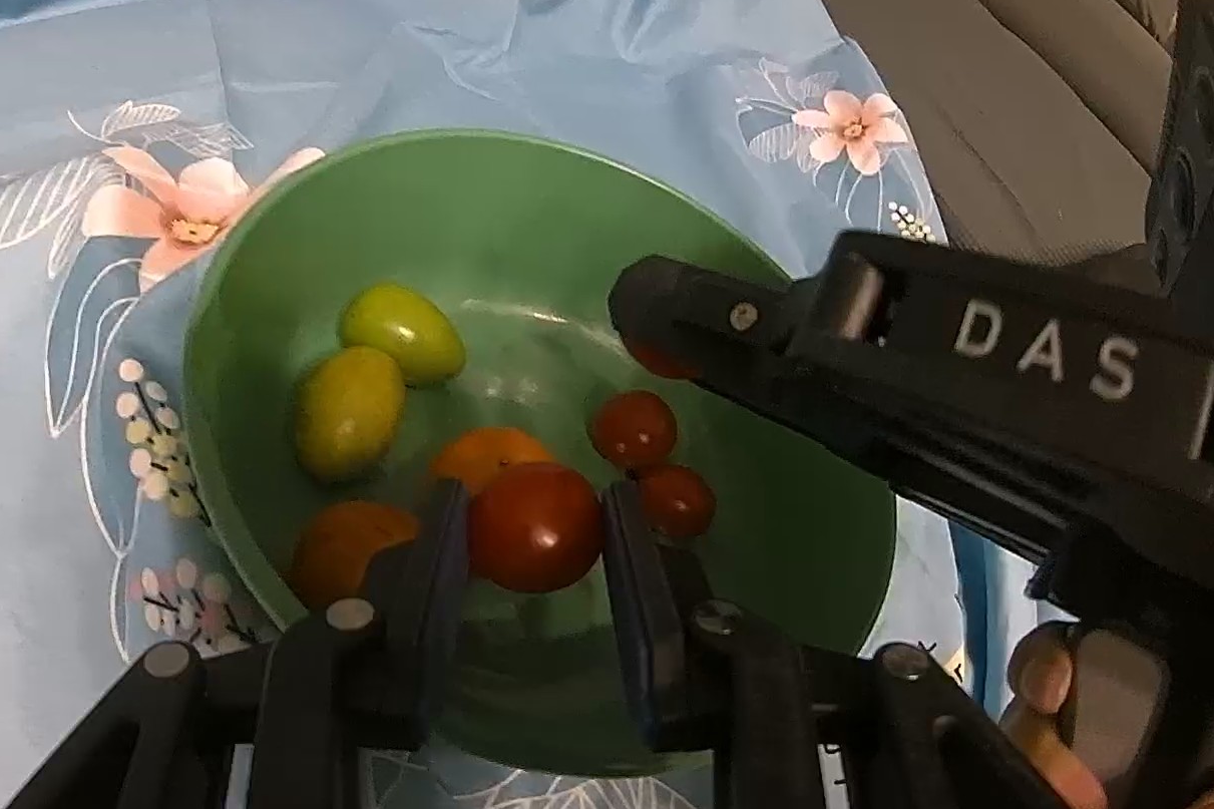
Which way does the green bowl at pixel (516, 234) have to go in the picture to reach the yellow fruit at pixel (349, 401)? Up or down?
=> down
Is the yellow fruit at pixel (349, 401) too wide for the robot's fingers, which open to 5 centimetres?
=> no
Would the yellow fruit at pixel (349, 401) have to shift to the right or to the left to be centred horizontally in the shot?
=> right
